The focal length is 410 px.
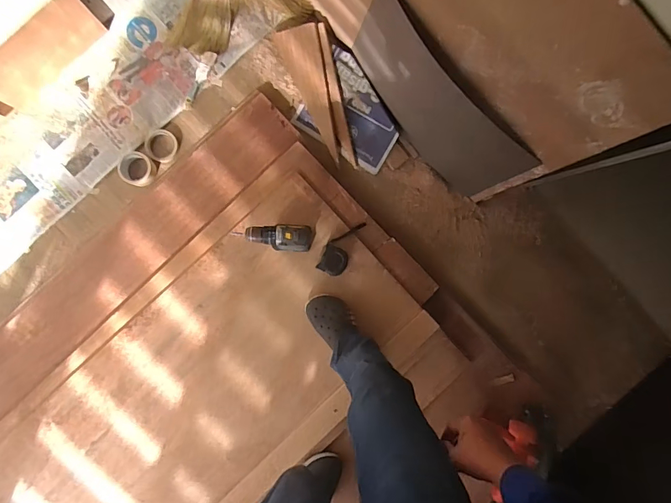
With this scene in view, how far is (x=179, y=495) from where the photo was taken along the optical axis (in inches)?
48.84

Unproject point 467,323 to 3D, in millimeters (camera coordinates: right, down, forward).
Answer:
(411, 225, 1275)

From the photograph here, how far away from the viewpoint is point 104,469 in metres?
1.216

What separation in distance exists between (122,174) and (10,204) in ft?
1.138

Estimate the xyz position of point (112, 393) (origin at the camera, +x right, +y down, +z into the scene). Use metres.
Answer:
(-0.666, 0.423, 1.221)

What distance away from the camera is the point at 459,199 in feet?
4.297

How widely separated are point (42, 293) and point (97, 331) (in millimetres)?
207

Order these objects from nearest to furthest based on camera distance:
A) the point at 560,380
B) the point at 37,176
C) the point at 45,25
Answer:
the point at 45,25 < the point at 37,176 < the point at 560,380

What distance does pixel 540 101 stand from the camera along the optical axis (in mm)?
878

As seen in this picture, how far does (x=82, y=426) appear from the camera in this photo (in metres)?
1.214

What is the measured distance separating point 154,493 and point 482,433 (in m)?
1.098

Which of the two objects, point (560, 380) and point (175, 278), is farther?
point (560, 380)

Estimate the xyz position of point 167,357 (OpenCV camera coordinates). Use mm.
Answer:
(-504, 319, 1226)

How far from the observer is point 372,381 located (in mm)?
703

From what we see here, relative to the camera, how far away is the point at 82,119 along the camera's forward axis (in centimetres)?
122.4

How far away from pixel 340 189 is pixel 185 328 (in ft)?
2.049

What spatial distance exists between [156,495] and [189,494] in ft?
0.328

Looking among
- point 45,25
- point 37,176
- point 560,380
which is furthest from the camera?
point 560,380

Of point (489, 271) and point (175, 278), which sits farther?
point (489, 271)

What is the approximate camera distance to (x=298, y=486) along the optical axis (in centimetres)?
71.2

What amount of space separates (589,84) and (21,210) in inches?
59.30

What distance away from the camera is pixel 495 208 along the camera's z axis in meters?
1.319
